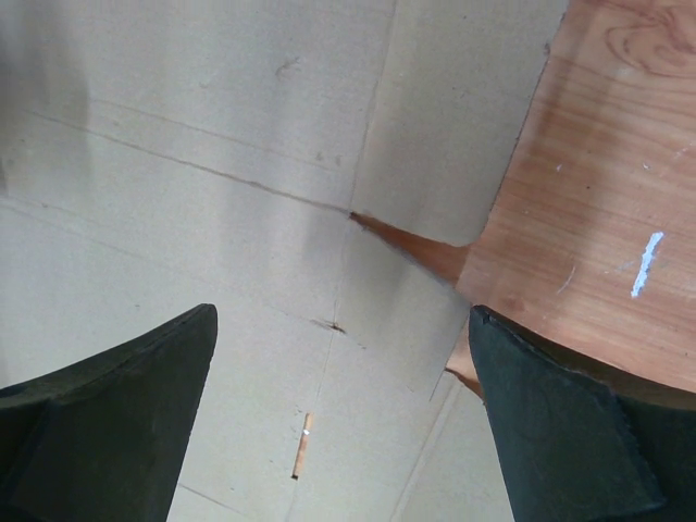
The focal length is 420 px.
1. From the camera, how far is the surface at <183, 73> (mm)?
174 millimetres
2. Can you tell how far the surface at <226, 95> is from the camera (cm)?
17.2 centimetres
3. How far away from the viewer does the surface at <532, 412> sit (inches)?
3.9 inches
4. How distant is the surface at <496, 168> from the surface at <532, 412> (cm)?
8.8 centimetres
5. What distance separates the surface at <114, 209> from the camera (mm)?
217 millimetres
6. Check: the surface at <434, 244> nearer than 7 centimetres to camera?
No
